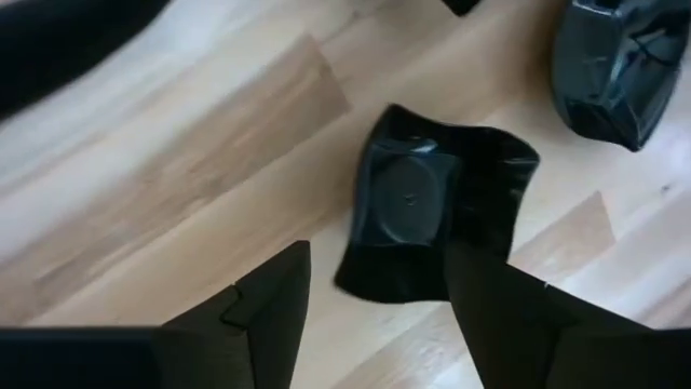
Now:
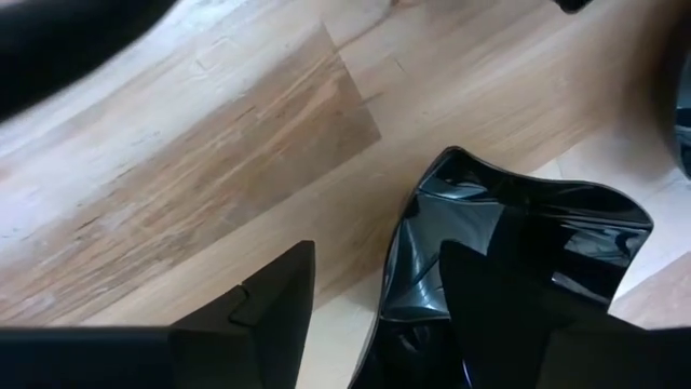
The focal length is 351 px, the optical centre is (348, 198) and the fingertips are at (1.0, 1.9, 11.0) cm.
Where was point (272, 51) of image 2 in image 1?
[275, 50]
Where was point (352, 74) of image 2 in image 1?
[329, 63]
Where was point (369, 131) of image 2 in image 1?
[345, 102]
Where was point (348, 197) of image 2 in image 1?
[333, 149]
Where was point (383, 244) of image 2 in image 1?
[354, 186]
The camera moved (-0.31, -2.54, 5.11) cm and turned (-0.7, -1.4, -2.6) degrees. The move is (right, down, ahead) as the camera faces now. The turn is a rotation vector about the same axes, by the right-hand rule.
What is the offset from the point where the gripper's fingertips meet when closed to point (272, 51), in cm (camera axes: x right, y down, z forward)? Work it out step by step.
Same point in image 1: (275, 50)
Lens distortion: small
Corrected for the turn = (275, 50) rotated by (0.7, 1.4, 2.6) degrees = (290, 43)
Parallax in x = 290 - 272 = 18 px
Pixels from centre = 290 - 348 = -58 px
Depth = (focal length × move right - pixels from centre × move ahead) / parallax = (351 × (-0.31) - (-58) × 5.11) / 18 = (-108.81 - (-296.38)) / 18 = 187.57 / 18 = 10.4 cm
Right of the camera = (x - centre x) × depth / focal length = (272 - 348) × 10.4 / 351 = -2.3 cm
Down from the camera = (y - centre y) × depth / focal length = (51 - 198) × 10.4 / 351 = -4.4 cm
From the fingertips = (right, down, depth) - fingertips = (-2.3, -4.4, 10.4) - (1.0, 1.9, 11.0) = (-3.3, -6.3, -0.6) cm
Would closing now pinch that exact spot? no
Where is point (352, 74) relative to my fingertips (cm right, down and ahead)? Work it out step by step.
Same point in image 1: (329, 63)
Lens distortion: small
Corrected for the turn = (329, 63) rotated by (0.7, 1.4, 2.6) degrees = (344, 58)
Parallax in y = 58 - 74 = -16 px
Pixels from centre = 58 - 198 = -140 px
Depth = (focal length × move down - pixels from centre × move ahead) / parallax = (351 × (-2.54) - (-140) × 5.11) / (-16) = (-891.54 - (-715.4)) / (-16) = -176.14 / (-16) = 11.0 cm
Right of the camera = (x - centre x) × depth / focal length = (352 - 348) × 11.0 / 351 = 0.1 cm
Down from the camera = (y - centre y) × depth / focal length = (74 - 198) × 11.0 / 351 = -3.9 cm
From the fingertips = (right, down, depth) - fingertips = (0.1, -3.9, 11.0) - (1.0, 1.9, 11.0) = (-0.9, -5.8, 0.0) cm
Would closing now pinch that exact spot? no
